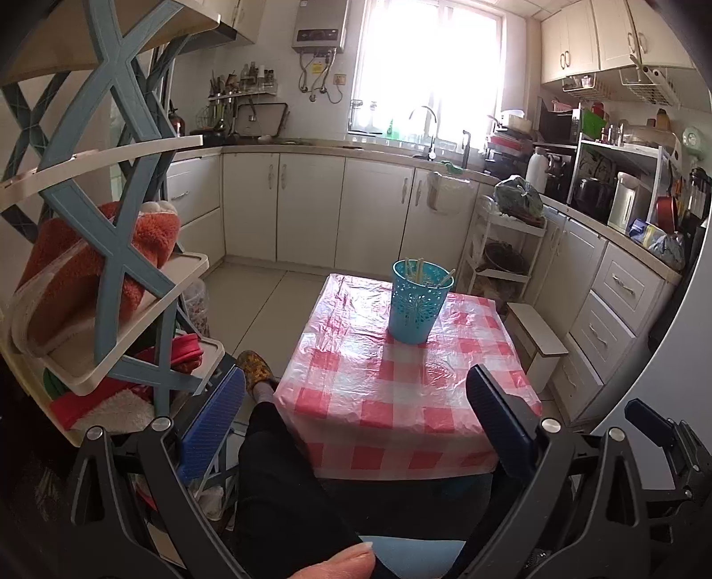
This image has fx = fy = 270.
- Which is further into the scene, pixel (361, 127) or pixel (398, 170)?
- pixel (361, 127)
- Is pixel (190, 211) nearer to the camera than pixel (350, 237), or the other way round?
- pixel (190, 211)
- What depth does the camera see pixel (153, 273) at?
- 0.22 metres
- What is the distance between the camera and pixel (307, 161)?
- 1.36 metres
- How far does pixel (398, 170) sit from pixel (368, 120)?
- 0.71 metres
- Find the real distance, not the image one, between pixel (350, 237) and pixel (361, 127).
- 0.90 metres
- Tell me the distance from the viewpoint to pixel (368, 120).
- 1.72 metres
